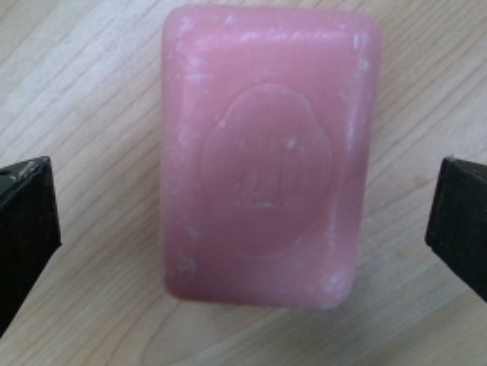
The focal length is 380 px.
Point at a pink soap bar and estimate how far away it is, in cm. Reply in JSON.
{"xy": [271, 70], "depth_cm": 8.4}
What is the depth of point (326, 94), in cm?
8.4
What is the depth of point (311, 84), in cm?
8.4
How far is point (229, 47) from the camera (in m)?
0.085
